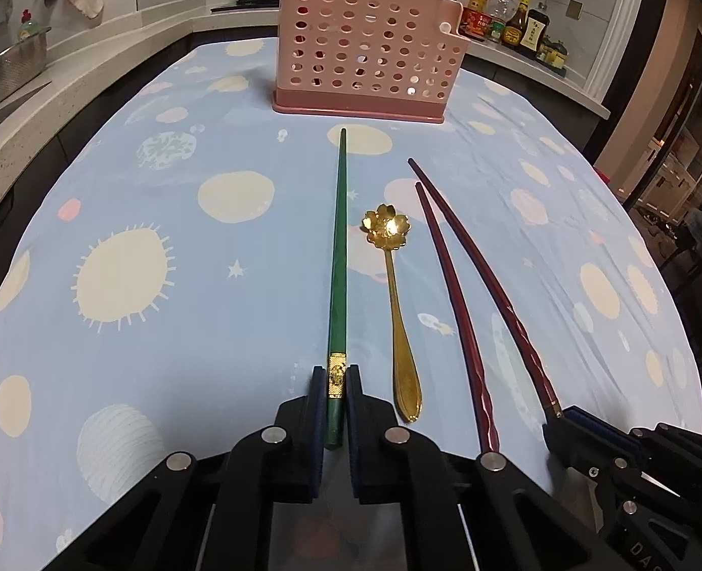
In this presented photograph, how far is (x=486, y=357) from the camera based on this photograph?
0.145 meters

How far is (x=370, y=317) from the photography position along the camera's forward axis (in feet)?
0.483

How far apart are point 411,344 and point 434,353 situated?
0.48 inches

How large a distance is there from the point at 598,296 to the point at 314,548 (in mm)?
252

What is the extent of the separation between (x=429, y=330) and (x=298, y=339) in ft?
0.207

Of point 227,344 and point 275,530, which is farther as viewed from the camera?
point 227,344

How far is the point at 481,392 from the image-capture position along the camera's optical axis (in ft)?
0.433

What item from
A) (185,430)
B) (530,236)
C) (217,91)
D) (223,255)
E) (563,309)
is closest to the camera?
(185,430)

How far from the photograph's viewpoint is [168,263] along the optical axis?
144 millimetres

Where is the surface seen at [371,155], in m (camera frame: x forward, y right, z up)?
(0.228, 0.017, 0.101)

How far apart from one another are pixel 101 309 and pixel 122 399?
5.1 centimetres

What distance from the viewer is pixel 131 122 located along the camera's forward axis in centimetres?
22.0

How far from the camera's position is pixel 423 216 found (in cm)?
19.6

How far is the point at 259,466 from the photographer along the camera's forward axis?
2.42 inches

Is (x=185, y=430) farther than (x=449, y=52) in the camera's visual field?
No

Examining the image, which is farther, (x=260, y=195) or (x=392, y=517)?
(x=260, y=195)

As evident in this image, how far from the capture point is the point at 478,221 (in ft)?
0.670

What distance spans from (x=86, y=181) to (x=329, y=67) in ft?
0.741

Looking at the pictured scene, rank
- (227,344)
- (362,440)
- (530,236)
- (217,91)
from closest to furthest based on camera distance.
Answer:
(362,440) < (227,344) < (530,236) < (217,91)

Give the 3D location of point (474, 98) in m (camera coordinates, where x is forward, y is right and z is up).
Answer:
(0.388, 0.191, 0.285)

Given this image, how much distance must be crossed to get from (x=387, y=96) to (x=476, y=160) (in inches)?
4.11

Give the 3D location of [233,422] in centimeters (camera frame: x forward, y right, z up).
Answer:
(10.9, -4.6, -5.4)

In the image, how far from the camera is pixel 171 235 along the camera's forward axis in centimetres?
15.5
